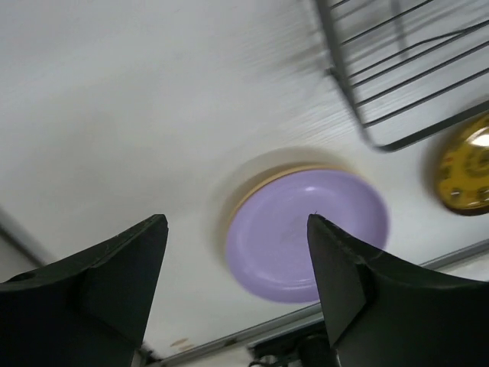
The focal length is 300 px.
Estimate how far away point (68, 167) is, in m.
0.306
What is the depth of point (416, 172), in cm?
36.7
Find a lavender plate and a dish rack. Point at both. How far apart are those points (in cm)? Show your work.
Lavender plate: pixel (267, 248), depth ≈ 40.0 cm
Dish rack: pixel (416, 41), depth ≈ 28.6 cm
Difference across the image ≈ 26.1 cm
Depth difference = 40.0 − 28.6 = 11.4 cm
Distance = √(difference across the image² + depth difference²) = √(26.1² + 11.4²) = 28.5 cm
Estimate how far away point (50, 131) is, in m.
0.286
